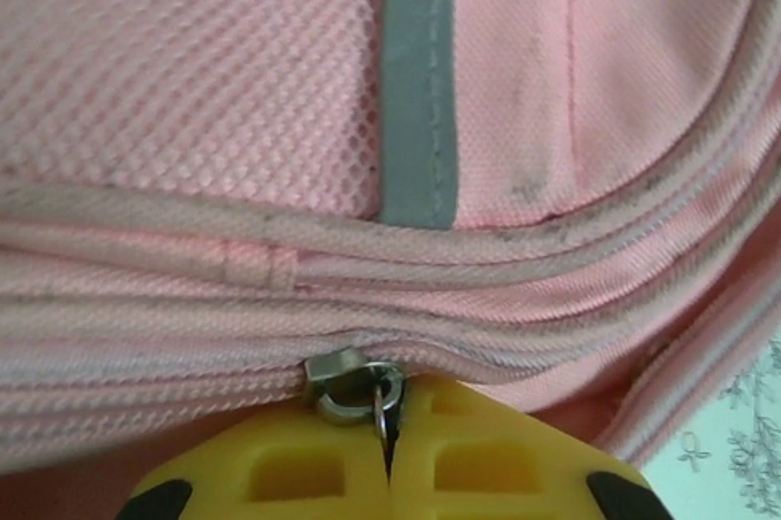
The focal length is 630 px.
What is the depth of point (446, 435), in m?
0.072
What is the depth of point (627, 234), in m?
0.089
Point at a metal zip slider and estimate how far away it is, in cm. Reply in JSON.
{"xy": [351, 388], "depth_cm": 8.2}
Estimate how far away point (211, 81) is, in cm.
6.5
